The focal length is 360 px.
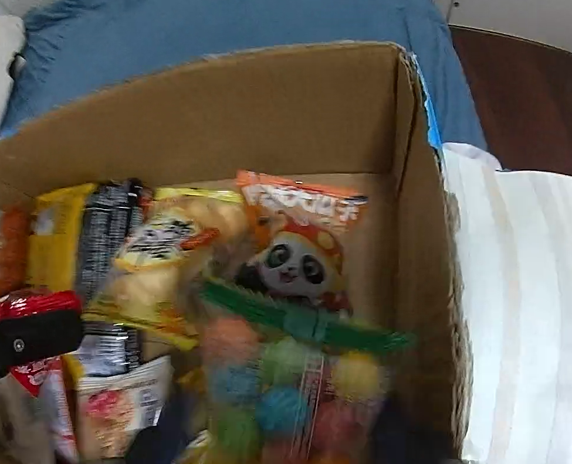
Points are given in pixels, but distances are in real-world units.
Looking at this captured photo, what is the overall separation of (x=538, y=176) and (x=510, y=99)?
1249mm

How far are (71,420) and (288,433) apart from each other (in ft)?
0.590

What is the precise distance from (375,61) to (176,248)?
0.140 meters

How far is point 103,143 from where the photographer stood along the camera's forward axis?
8.42 inches

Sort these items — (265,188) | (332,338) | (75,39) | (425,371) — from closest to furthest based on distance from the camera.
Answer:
(425,371) → (332,338) → (265,188) → (75,39)

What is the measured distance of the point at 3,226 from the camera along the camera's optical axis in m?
0.220

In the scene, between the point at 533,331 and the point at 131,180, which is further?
the point at 131,180

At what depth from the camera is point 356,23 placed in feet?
2.345

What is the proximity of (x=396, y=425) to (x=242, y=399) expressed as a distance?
0.088m

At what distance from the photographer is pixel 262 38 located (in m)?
0.755

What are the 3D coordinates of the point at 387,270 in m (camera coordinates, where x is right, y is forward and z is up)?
(0.059, 0.207, -0.022)

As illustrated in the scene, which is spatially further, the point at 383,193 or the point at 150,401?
the point at 383,193

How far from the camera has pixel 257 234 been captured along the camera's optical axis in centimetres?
20.8

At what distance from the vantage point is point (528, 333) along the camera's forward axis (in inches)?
6.60

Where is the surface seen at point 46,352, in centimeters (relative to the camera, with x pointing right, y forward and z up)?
(-9.5, 11.4, -4.3)

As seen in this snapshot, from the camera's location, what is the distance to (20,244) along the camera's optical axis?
0.735 ft

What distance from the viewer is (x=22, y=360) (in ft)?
0.336

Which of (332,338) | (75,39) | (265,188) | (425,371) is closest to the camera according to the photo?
(425,371)

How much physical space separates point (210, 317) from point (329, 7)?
33.11 inches

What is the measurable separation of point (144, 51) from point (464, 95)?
0.765m

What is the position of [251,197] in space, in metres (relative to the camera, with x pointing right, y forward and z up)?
(-0.020, 0.212, 0.020)

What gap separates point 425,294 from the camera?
0.435 feet

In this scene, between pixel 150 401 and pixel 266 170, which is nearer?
pixel 150 401
